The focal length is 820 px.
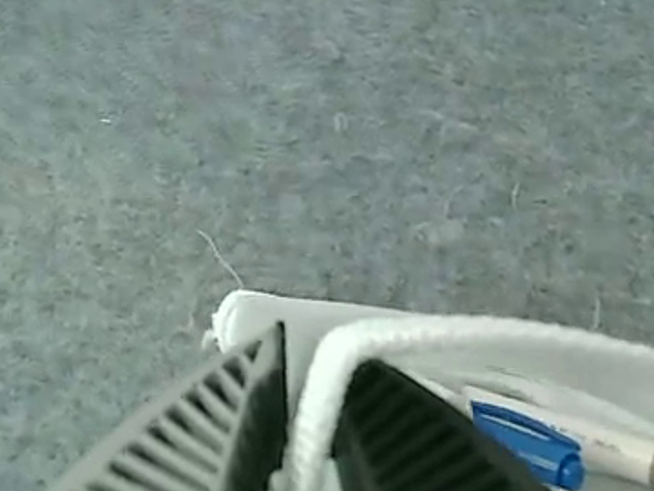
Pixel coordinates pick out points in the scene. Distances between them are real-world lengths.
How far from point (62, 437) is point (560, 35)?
263mm

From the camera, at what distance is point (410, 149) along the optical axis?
0.33 meters

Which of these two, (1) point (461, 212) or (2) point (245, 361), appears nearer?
(2) point (245, 361)

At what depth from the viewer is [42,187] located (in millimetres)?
328

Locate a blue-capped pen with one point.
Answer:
[529,442]

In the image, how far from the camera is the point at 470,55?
1.171 feet

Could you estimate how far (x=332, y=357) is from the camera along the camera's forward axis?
0.398ft

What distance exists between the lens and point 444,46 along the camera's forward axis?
35.9 centimetres

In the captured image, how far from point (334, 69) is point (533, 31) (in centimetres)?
9.3

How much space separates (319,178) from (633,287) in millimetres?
129

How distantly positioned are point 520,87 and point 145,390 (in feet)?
0.65

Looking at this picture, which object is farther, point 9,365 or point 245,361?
point 9,365

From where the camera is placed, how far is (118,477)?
0.10m

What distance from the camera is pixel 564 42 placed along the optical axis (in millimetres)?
360

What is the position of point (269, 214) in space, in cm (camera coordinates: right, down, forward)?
(-2.3, -1.2, 32.1)

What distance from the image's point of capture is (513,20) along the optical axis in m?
0.37

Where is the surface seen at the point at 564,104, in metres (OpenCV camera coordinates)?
(0.102, -0.060, 0.343)
